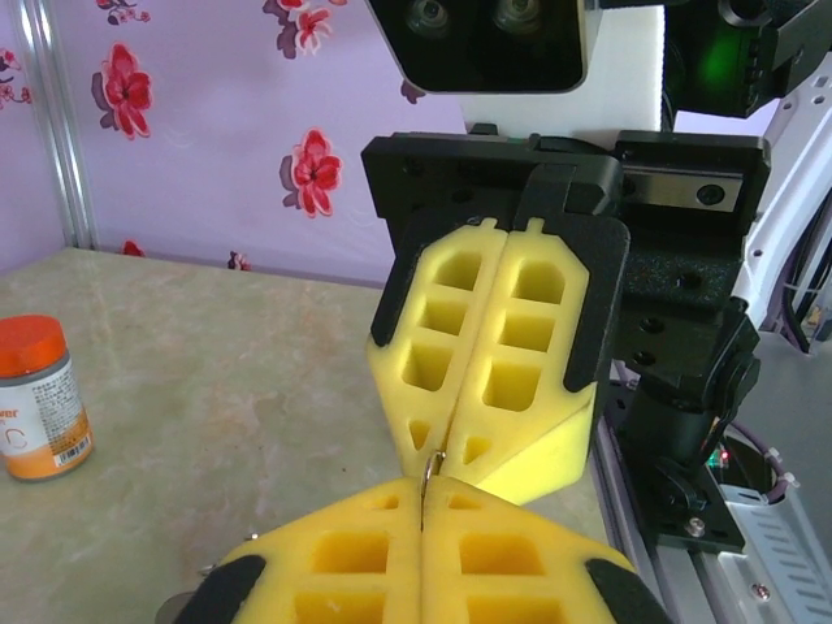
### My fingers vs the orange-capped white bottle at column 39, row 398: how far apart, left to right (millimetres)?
Left: 253 mm.

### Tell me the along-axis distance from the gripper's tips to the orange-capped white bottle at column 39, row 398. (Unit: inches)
7 in.

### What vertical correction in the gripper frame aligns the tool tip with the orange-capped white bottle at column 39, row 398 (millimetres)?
Down: 140 mm.

